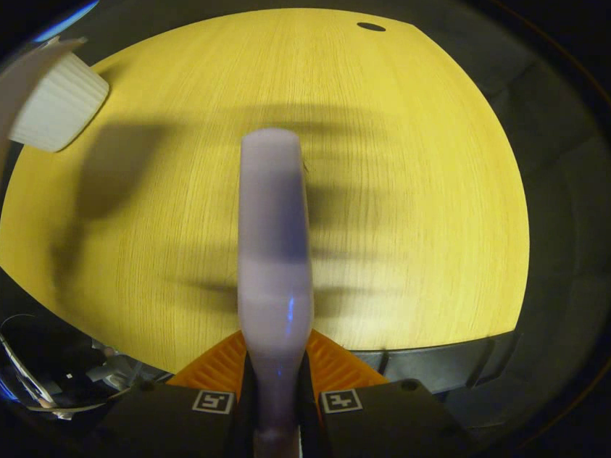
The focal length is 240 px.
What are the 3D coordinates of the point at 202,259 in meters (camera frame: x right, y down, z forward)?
(-0.088, 0.029, 0.184)

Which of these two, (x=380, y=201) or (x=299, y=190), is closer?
(x=299, y=190)

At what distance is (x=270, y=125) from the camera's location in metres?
0.20

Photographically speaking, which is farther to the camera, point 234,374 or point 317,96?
point 317,96

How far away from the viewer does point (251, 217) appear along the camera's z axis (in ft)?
0.33

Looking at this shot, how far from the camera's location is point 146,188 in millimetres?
194

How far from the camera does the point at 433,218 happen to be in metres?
0.18

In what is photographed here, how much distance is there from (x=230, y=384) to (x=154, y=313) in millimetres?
158

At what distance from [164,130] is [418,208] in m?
0.27

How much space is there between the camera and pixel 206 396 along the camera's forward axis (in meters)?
0.06

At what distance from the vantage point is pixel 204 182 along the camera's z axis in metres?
0.19

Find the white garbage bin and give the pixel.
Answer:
(58, 111)

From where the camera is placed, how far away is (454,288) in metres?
0.17

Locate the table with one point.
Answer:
(422, 191)

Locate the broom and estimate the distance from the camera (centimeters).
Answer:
[275, 249], 9.8 centimeters

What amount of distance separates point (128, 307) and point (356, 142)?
0.968ft

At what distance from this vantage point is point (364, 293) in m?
0.18

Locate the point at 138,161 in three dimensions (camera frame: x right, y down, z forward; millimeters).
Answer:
(-182, -89, 198)

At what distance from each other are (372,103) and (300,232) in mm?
189
